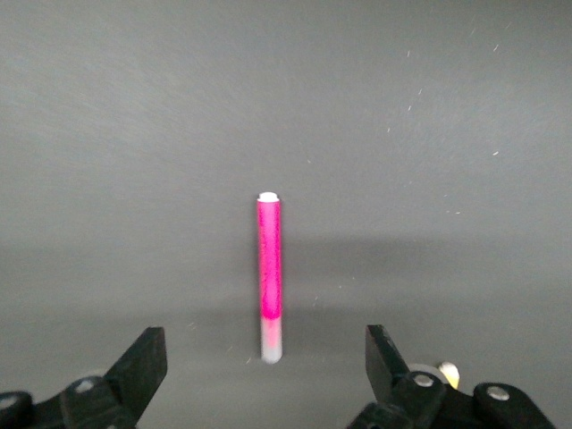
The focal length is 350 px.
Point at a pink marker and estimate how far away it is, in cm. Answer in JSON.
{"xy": [269, 203], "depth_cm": 26.5}
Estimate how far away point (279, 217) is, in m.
0.272
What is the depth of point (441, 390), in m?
0.101
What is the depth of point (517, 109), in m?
0.285
